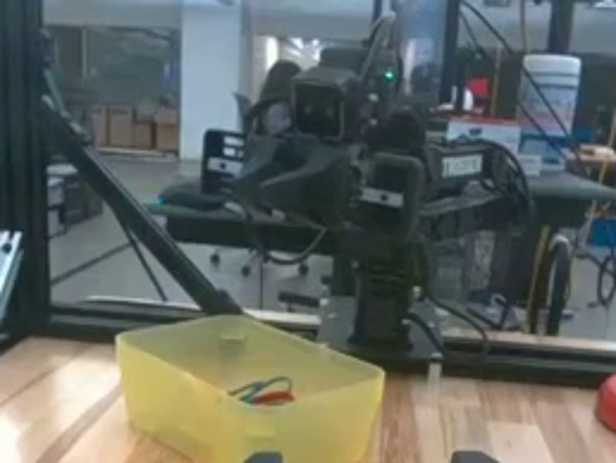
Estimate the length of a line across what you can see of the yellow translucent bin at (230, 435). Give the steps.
True size ≈ 19.2 cm
Opposite edges: (120, 363), (368, 433)
Size in the image = √((368 − 120)² + (433 − 363)²) = 258 px
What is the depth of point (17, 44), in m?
0.715
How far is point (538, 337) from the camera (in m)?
0.858
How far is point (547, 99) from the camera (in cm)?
181.5
